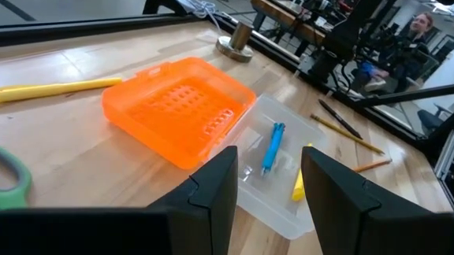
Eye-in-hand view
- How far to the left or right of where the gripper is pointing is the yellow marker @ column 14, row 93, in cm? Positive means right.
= -25.3
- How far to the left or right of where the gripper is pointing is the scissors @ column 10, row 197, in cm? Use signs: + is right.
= -19.1
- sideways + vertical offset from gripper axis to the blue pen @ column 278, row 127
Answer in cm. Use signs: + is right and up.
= +3.6, -10.7
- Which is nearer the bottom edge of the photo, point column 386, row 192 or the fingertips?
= point column 386, row 192
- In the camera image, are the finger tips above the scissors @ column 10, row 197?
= yes
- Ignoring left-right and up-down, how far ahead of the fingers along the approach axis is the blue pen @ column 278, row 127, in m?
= 0.293
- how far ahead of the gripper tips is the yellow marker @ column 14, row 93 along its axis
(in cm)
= 15.5
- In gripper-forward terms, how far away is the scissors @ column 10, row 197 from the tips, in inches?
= 2.4
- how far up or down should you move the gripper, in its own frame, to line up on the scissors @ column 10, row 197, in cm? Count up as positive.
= -6.8
